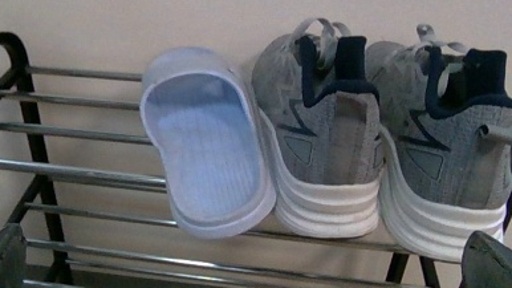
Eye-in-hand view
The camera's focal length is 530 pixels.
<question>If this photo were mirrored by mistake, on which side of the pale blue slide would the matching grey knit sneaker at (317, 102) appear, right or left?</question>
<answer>left</answer>
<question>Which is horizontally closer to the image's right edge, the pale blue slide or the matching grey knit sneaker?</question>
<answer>the matching grey knit sneaker</answer>
